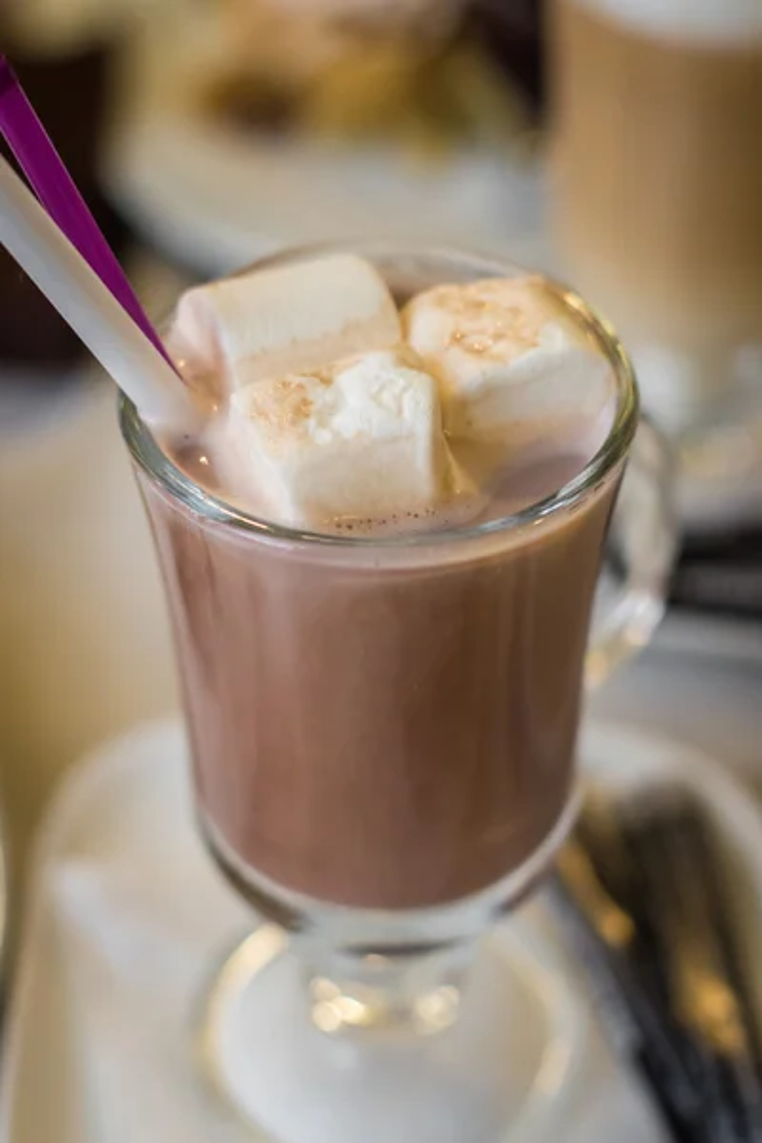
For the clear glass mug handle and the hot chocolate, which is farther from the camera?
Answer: clear glass mug handle
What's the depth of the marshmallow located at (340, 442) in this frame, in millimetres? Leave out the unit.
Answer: 289
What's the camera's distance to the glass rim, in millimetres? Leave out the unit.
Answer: 285
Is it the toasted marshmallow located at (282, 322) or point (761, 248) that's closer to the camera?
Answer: toasted marshmallow located at (282, 322)
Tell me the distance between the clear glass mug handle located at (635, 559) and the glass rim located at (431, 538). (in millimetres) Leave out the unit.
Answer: 99
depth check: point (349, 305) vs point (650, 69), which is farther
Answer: point (650, 69)
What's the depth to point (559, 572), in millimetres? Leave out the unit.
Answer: 306
